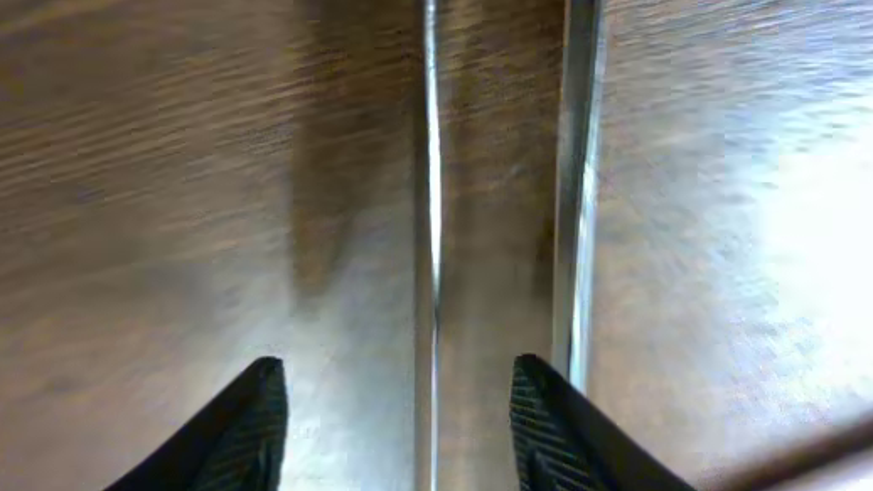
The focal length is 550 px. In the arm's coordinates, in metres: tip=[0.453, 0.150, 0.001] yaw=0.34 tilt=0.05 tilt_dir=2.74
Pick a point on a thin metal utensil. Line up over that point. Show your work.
Thin metal utensil: at (430, 139)
Spot straight below the gripper: (400, 345)
Gap right in the image ≈ 0.005 m
Gap up in the image ≈ 0.042 m
Image right, in the arm's axes = (cos(yaw), sin(yaw)) = (cos(0.34), sin(0.34)) = (0.943, 0.333)
Image up, in the arm's axes = (-sin(yaw), cos(yaw)) = (-0.333, 0.943)
Move = gap right × image right + gap up × image up = 0.005 × (0.943, 0.333) + 0.042 × (-0.333, 0.943) = (-0.009, 0.041) m
Goal = tip + move = (0.453, 0.150) + (-0.009, 0.041) = (0.444, 0.191) m
Length of the move = √((-0.009)² + 0.041²) = 0.042 m
Lined up before moving (within 0.02 m)? 0.042 ≥ 0.02, so no
